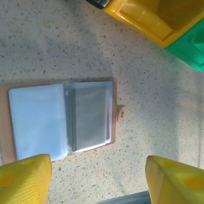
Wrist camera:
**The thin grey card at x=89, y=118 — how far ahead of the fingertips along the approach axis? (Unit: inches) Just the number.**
5.1

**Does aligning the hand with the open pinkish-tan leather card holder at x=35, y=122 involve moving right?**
no

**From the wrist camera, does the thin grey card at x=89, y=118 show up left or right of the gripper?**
left

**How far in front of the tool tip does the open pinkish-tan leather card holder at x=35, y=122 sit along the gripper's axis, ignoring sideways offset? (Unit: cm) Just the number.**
9.4

